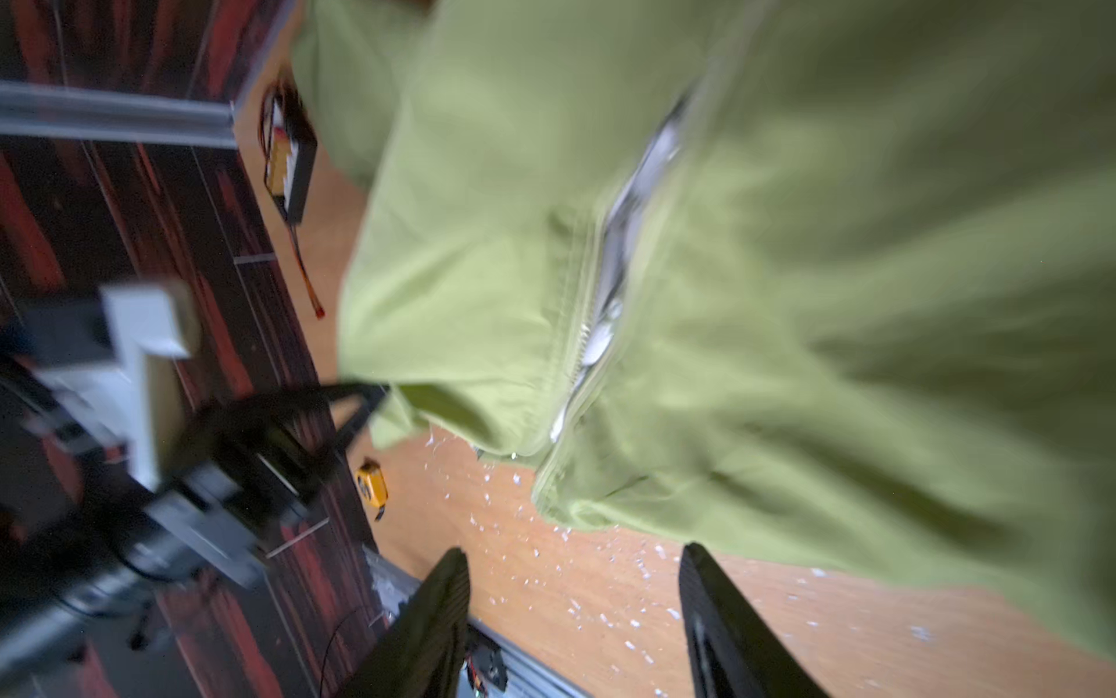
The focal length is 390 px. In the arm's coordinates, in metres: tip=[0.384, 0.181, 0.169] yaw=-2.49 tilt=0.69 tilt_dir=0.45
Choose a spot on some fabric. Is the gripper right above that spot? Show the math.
Fabric: pixel (843, 401)
Where the gripper would land: (722, 393)
Error right in the picture ≈ 0.045 m
Error up in the picture ≈ 0.014 m (measured parallel to the ground, though from here the point appears below the landing spot)
Picture right, in the arm's axes = (cos(yaw), sin(yaw)) = (cos(-2.49), sin(-2.49)) = (-0.795, -0.606)
Picture up, in the arm's axes = (-sin(yaw), cos(yaw)) = (0.606, -0.795)
Move = error right · picture right + error up · picture up = 0.045 · (-0.795, -0.606) + 0.014 · (0.606, -0.795) = (-0.027, -0.038) m
New position = tip + move = (0.384, 0.181) + (-0.027, -0.038) = (0.357, 0.143) m
Distance to move = √((-0.027)² + (-0.038)²) = 0.047 m
Lined up (within 0.02 m)? 0.047 ≥ 0.02, so no
